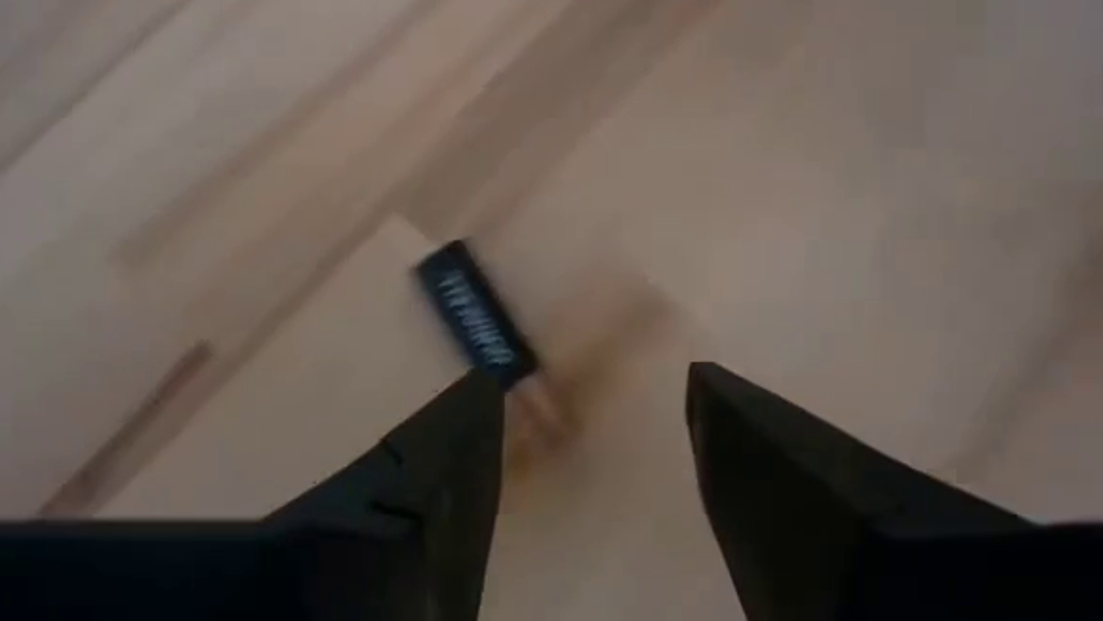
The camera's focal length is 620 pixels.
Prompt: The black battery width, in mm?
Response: about 12 mm

